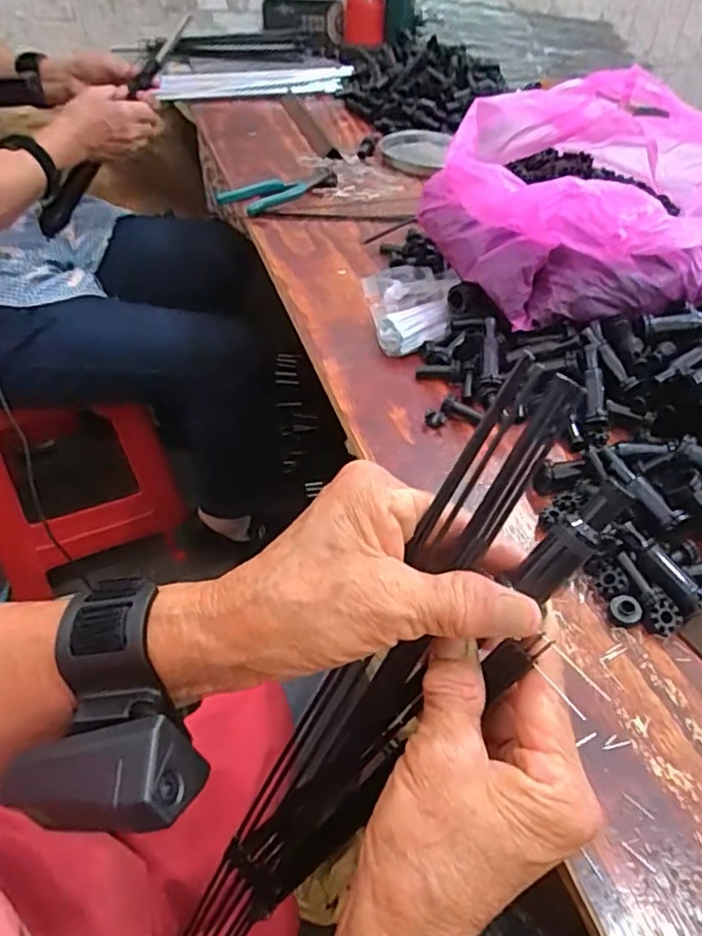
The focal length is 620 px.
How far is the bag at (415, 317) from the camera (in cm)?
56.4
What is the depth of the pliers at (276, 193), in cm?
76.3
